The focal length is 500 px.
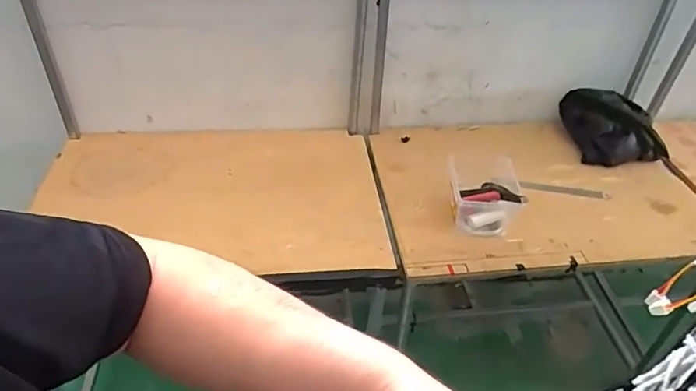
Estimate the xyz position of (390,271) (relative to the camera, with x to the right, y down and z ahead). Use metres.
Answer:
(0.098, 0.175, 1.145)

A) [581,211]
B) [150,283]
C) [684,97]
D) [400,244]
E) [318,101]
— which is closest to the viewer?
[150,283]

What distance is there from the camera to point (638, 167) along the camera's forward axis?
4.856ft

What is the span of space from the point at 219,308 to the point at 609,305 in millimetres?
1899

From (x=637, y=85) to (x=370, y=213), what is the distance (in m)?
1.018

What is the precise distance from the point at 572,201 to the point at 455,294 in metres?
0.704

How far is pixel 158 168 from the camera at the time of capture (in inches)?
54.51

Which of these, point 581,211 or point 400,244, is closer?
point 400,244

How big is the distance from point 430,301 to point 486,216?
2.466ft

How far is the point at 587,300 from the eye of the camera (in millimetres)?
1882

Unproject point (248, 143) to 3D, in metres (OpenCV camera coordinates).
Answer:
(-0.283, -0.148, 1.421)

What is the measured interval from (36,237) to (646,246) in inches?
52.80

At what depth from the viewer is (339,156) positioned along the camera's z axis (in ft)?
4.936

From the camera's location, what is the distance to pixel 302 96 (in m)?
1.477

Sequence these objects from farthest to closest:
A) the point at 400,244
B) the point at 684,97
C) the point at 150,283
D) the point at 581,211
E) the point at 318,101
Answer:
the point at 684,97 → the point at 318,101 → the point at 581,211 → the point at 400,244 → the point at 150,283

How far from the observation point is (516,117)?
1.587 m

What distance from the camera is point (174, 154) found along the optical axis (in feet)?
4.440

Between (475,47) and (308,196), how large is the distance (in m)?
0.695

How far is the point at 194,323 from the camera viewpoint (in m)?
0.366

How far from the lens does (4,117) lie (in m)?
1.369

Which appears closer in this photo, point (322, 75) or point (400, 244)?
point (400, 244)

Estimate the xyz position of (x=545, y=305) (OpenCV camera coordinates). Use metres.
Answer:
(0.754, 0.421, 1.902)

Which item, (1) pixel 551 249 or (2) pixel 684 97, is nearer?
(1) pixel 551 249
